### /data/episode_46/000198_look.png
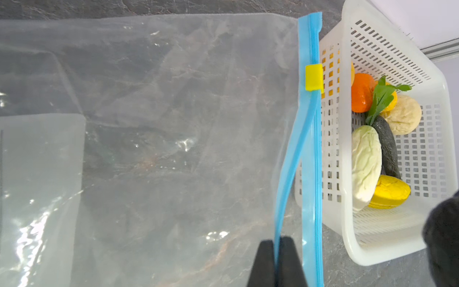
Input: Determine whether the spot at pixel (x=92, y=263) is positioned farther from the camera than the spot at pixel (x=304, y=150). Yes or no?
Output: yes
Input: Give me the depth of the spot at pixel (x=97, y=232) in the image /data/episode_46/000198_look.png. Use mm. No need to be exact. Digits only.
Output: 216
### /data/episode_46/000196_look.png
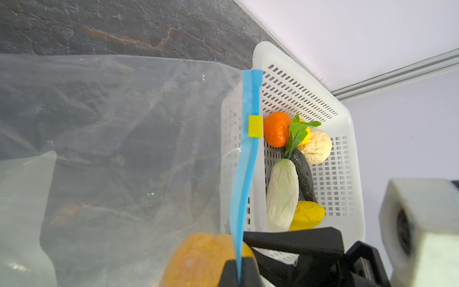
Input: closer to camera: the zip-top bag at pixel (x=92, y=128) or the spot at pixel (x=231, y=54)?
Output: zip-top bag at pixel (x=92, y=128)
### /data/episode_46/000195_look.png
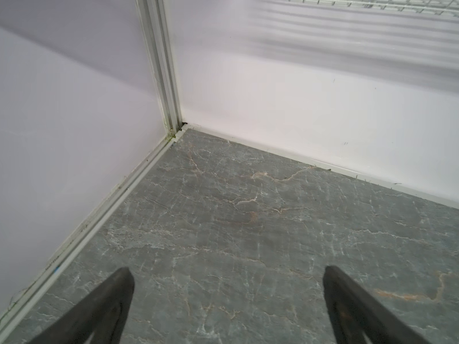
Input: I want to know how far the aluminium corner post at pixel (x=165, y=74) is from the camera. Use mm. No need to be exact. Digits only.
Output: 417
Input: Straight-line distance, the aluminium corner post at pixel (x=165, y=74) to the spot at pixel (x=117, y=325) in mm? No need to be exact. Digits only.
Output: 434
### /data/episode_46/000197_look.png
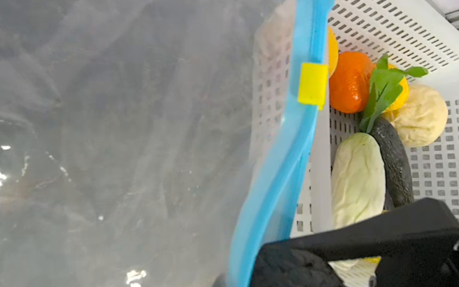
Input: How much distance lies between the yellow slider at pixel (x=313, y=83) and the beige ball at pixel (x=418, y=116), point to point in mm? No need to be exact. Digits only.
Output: 386
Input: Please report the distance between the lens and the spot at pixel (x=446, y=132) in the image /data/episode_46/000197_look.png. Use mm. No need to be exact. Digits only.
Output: 501
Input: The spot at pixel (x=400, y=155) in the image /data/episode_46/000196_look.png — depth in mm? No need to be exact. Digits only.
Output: 627
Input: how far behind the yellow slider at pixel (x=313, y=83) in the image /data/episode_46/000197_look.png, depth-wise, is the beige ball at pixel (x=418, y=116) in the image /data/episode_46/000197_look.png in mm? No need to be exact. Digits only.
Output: 336
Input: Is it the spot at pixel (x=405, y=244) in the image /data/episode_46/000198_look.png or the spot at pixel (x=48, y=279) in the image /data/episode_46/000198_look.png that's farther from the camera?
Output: spot at pixel (x=405, y=244) in the image /data/episode_46/000198_look.png
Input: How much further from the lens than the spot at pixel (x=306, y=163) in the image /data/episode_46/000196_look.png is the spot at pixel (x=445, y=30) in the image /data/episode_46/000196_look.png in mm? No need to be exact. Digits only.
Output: 80
